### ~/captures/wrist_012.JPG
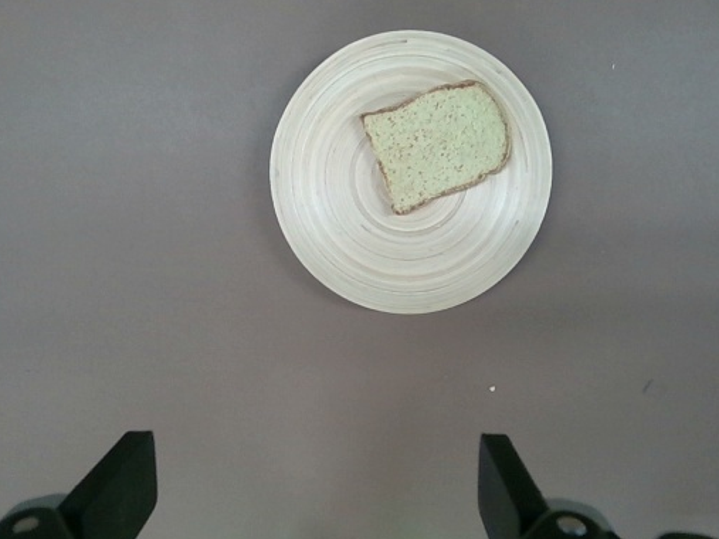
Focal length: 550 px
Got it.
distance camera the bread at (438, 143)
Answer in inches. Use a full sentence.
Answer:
From where the picture was taken, the bread at (438, 143) is about 23.2 in away.
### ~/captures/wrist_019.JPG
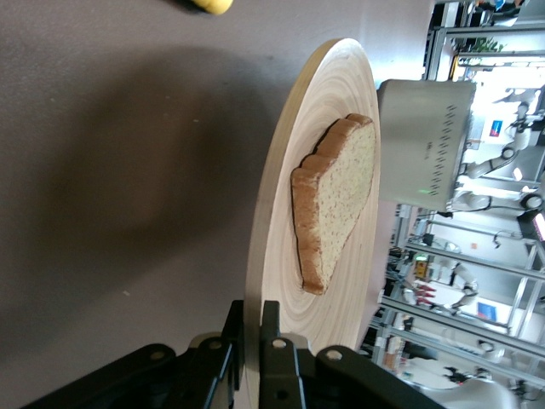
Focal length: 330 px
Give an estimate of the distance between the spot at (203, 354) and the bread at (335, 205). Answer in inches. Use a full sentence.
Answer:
The distance of the spot at (203, 354) from the bread at (335, 205) is about 6.6 in.
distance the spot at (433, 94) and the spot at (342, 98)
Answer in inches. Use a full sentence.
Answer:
Measured point to point, the spot at (433, 94) and the spot at (342, 98) are 16.6 in apart.
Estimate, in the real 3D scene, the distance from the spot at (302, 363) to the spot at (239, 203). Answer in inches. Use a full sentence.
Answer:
The 3D distance between the spot at (302, 363) and the spot at (239, 203) comes to 7.9 in.
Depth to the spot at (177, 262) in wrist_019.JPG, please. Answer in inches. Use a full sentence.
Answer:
Seen from the camera, the spot at (177, 262) in wrist_019.JPG lies at a depth of 9.6 in.
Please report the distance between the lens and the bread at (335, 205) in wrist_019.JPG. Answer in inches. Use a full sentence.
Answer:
The bread at (335, 205) in wrist_019.JPG lies at roughly 10.0 in from the camera.
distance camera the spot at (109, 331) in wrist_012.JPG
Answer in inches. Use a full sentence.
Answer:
Looking through the camera, the spot at (109, 331) in wrist_012.JPG is about 26.4 in away.
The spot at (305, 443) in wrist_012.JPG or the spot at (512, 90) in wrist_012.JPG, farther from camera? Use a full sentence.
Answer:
Comparing the spot at (512, 90) in wrist_012.JPG and the spot at (305, 443) in wrist_012.JPG, the more distant object is the spot at (305, 443) in wrist_012.JPG.
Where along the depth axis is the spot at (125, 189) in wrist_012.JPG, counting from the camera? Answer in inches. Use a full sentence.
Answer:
The distance from the camera to the spot at (125, 189) in wrist_012.JPG comes out to 25.0 in.
